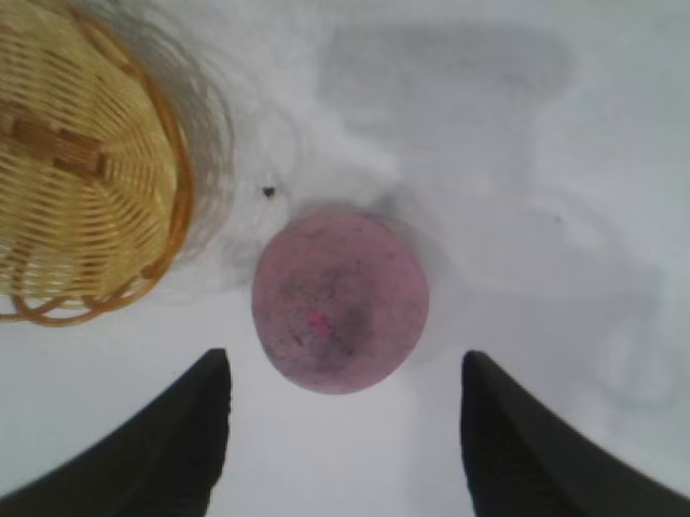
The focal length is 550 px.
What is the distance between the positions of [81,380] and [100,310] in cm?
7.3

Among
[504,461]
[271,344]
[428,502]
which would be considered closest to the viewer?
[504,461]

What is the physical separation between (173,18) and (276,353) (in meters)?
0.128

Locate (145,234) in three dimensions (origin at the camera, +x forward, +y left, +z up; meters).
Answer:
(0.204, 0.075, 0.005)

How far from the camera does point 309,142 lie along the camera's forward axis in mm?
203

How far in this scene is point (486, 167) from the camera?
0.194 meters

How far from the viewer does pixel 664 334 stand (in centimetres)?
19.6

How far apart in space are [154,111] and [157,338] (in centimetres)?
10.2

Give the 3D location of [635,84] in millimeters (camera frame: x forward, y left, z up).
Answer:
(182, -93, 53)

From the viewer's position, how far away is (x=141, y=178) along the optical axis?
0.205m

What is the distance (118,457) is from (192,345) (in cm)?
15.7

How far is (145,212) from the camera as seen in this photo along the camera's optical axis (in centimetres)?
20.7

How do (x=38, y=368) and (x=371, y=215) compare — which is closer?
(x=371, y=215)

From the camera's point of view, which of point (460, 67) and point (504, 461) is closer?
point (504, 461)

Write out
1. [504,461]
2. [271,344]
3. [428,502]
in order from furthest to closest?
[428,502] > [271,344] > [504,461]

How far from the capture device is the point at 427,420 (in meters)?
0.219

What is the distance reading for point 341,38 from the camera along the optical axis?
0.640 ft

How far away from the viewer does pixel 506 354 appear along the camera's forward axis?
20.6 centimetres

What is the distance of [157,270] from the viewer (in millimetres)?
189

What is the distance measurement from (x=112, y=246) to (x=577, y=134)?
17.3 centimetres

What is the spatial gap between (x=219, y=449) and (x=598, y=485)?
7.1cm

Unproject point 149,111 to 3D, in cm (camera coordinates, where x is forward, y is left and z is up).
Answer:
(18.0, 6.5, 4.4)

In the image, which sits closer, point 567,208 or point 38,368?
point 567,208
